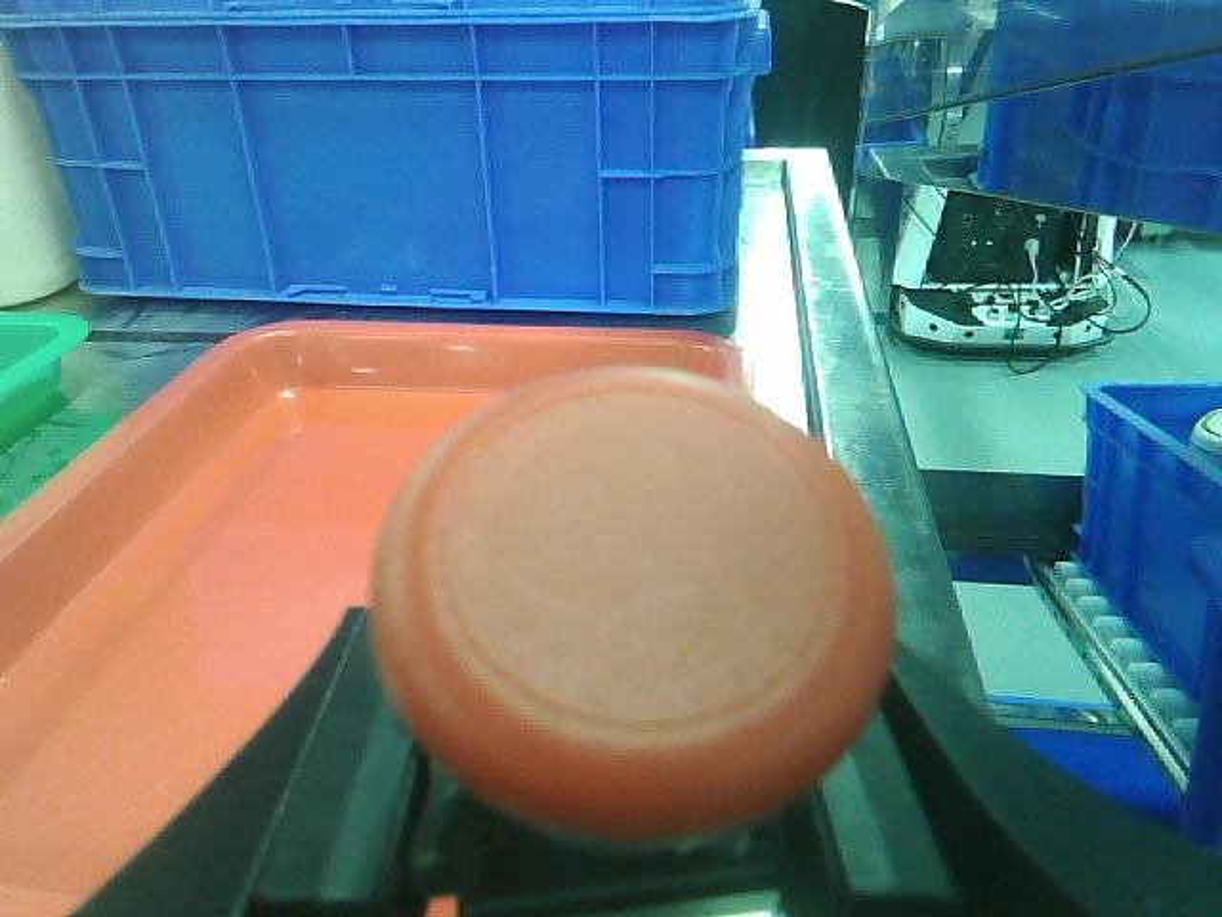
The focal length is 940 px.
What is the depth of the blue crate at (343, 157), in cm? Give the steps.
Physical size ≈ 39.8 cm
Endpoints: (58, 157), (739, 157)
Apparent size = 739 − 58 = 681 px
Depth = focal length × physical size ÷ apparent size = 940 × 39.8 ÷ 681 = 54.9 cm
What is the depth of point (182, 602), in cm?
33.9
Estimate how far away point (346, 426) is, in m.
0.448
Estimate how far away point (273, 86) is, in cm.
52.1
